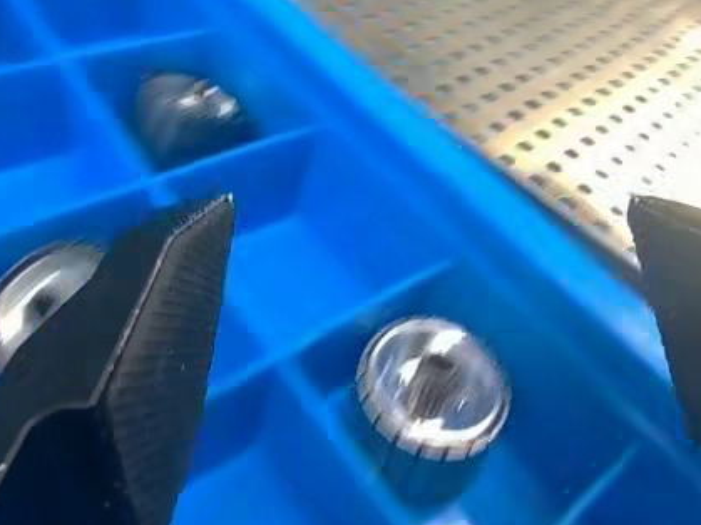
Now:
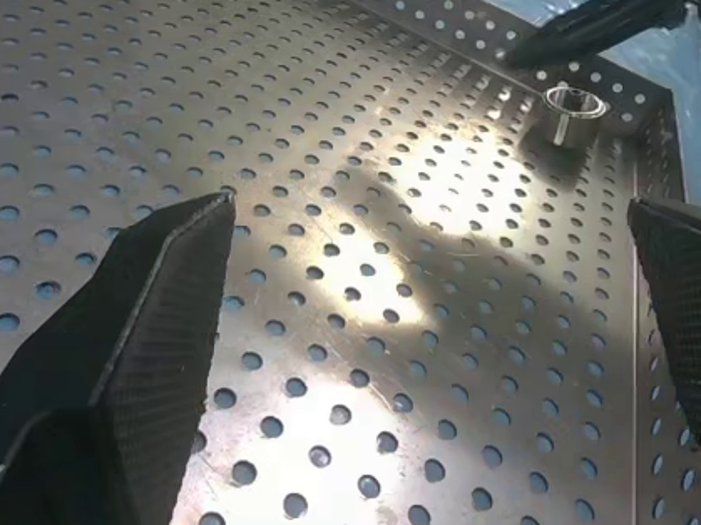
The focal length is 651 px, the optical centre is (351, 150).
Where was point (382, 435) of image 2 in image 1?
hidden
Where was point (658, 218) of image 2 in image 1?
on the gripper
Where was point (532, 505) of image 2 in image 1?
out of view
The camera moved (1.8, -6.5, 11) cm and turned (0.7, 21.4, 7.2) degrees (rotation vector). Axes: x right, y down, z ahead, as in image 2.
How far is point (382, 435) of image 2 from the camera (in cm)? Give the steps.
Match in image 1: hidden, so can't triangulate
Estimated depth ≈ 18.0 cm
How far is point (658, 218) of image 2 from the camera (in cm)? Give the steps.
Match in image 1: it moves with the camera, so can't triangulate
Estimated depth ≈ 9.6 cm
